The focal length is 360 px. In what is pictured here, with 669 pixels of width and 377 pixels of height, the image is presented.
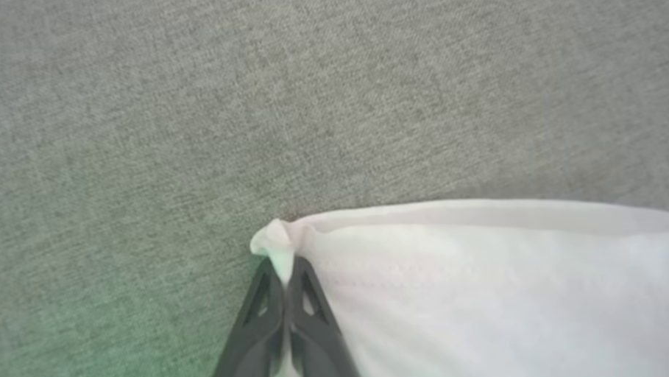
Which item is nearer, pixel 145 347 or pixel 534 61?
pixel 145 347

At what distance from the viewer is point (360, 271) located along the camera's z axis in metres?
0.102

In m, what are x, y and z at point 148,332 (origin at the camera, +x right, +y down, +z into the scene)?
(-0.053, 0.041, 0.096)

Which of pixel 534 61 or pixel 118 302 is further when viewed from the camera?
pixel 534 61

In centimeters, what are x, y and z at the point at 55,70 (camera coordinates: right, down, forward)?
(-8.5, -3.6, 10.1)

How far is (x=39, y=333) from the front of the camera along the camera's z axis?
9.1 cm

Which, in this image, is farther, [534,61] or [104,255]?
[534,61]

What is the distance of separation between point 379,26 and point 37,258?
4.98 inches

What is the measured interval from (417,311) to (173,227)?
75mm

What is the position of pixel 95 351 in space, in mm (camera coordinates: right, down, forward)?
(-68, 47, 93)

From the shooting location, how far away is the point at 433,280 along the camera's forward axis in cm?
10.7

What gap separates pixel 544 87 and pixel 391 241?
0.238 feet

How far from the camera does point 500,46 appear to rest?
0.410 feet

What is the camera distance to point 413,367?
102mm

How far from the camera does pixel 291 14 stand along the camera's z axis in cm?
11.8

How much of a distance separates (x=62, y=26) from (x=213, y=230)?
0.261 ft

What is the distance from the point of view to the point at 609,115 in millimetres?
128

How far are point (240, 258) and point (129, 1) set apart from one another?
0.288ft

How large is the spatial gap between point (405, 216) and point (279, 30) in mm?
70

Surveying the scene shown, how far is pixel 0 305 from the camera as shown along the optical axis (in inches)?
3.53

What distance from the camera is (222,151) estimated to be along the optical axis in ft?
0.348
